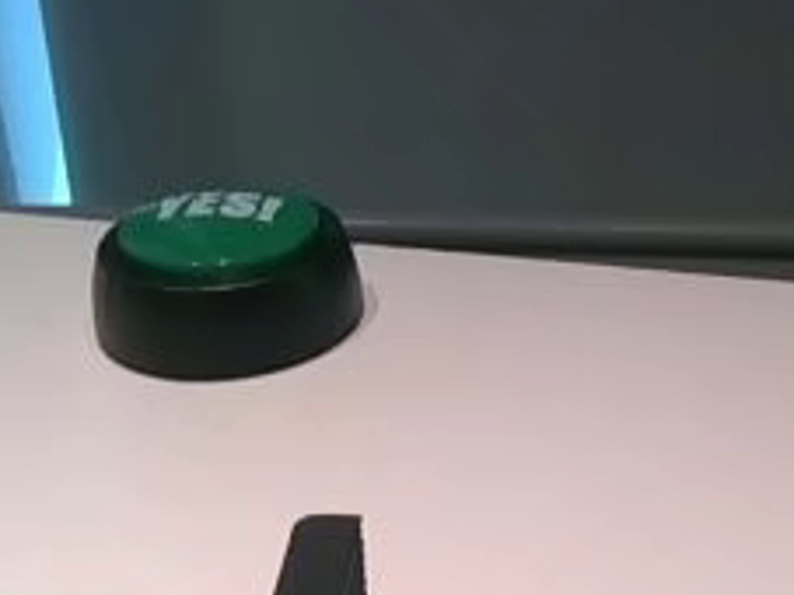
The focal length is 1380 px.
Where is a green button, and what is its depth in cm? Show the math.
Position in the image: (218, 236)
Opposite edges: (120, 238), (313, 238)
Span in the image = 313 - 120 = 193 px
Actual span: about 6.1 cm
Depth = focal length * actual span / span in the image = 1380 * 6.1 / 193 = 43.6 cm
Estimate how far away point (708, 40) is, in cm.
98.1
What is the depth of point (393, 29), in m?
0.994
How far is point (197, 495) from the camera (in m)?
0.374
